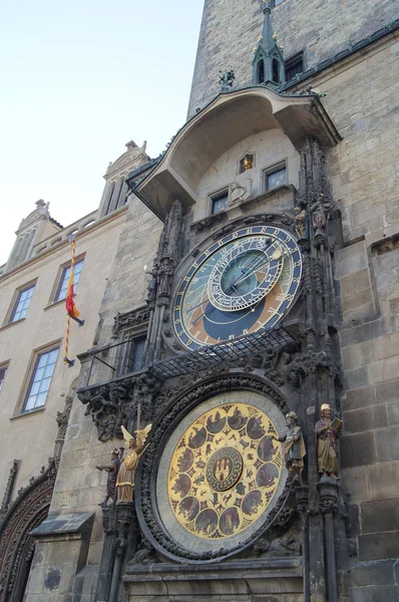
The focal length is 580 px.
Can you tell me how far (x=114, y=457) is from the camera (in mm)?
8484

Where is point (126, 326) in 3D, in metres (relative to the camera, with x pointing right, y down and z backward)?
(-1.38, 0.49, -11.04)

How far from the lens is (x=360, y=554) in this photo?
612cm

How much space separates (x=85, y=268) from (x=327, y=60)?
808 centimetres

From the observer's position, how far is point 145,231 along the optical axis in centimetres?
1295

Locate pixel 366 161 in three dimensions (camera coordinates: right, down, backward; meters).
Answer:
(2.75, -2.31, -9.58)

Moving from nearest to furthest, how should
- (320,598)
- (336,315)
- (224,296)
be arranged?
(320,598)
(336,315)
(224,296)

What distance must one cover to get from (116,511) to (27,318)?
9.57m

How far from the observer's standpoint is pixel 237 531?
7.09 meters

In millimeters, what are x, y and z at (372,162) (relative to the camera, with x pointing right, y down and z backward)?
(2821, -2265, -9469)

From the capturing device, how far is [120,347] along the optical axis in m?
10.8

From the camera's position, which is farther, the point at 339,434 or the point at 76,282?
the point at 76,282

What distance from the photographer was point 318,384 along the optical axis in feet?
23.4

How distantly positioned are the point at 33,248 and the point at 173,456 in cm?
1301

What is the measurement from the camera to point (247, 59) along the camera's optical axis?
50.6ft

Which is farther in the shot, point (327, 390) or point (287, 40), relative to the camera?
point (287, 40)

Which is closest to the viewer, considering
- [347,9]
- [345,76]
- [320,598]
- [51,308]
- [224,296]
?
[320,598]

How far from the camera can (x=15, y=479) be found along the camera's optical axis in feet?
42.1

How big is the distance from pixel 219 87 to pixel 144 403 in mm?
9704

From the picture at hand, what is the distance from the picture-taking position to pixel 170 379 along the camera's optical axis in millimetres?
9141

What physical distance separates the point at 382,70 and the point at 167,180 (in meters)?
4.47

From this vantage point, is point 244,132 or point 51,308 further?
point 51,308

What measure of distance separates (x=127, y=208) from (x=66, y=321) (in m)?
3.38
